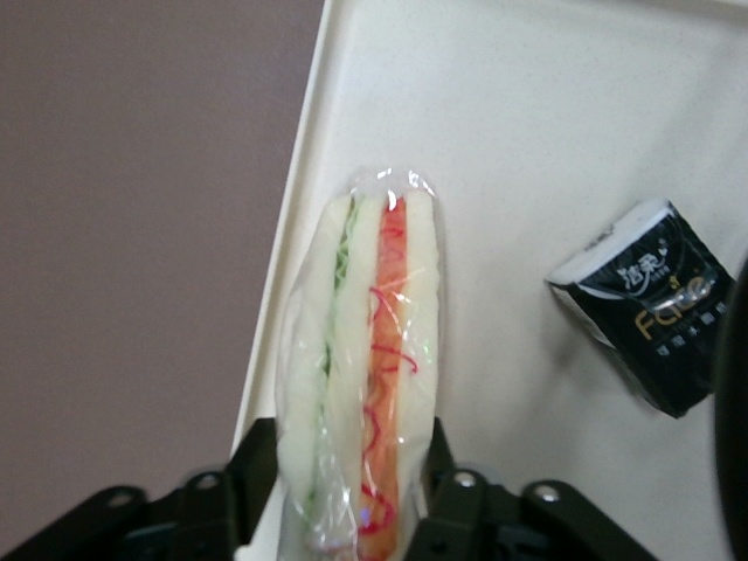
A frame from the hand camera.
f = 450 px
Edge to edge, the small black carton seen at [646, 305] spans seven centimetres.
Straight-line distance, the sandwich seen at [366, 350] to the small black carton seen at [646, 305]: eleven centimetres.
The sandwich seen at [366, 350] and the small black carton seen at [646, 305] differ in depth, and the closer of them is the sandwich.
